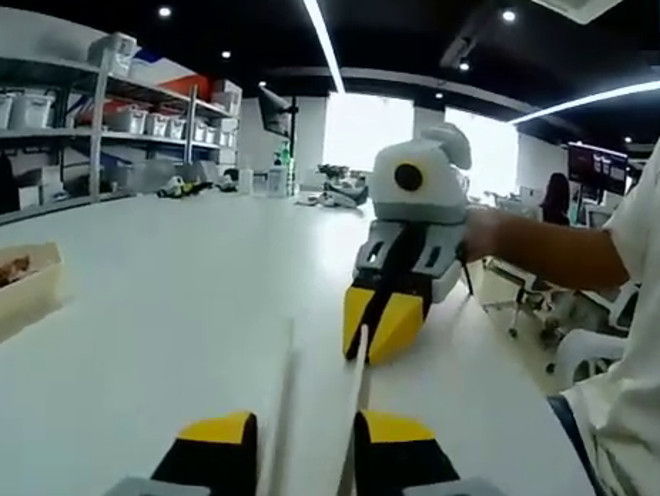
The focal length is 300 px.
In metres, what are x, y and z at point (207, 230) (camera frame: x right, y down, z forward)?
(-0.222, -0.036, 0.516)

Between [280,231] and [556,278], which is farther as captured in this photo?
[280,231]

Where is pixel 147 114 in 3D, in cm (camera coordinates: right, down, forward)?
(-174.9, -138.6, 237.2)

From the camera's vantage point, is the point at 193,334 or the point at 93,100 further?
the point at 93,100

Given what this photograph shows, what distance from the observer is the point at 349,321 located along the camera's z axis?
18.2 centimetres

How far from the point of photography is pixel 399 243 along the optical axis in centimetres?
23.0

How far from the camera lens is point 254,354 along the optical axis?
168 mm

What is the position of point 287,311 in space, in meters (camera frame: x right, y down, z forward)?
(-0.033, 0.050, 0.231)

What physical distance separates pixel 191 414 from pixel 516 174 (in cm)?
658.8

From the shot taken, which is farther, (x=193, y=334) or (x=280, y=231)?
(x=280, y=231)

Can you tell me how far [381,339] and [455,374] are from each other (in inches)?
2.23

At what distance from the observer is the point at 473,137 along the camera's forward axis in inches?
204.39

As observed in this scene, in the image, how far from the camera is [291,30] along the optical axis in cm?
336.4

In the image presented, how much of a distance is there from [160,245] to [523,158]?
6.645 metres

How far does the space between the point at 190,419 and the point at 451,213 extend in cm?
21.8

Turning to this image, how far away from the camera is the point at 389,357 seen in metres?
0.182

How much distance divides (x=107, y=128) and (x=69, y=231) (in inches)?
99.91

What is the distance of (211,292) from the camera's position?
24.8 centimetres

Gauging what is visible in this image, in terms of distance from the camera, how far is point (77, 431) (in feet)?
0.256

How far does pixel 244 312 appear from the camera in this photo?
22.1cm

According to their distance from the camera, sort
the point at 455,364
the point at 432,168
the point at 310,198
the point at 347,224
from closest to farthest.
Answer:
1. the point at 455,364
2. the point at 432,168
3. the point at 347,224
4. the point at 310,198

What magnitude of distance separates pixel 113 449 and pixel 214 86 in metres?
5.472

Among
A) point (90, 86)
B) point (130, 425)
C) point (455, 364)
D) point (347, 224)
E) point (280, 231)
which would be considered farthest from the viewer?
point (90, 86)
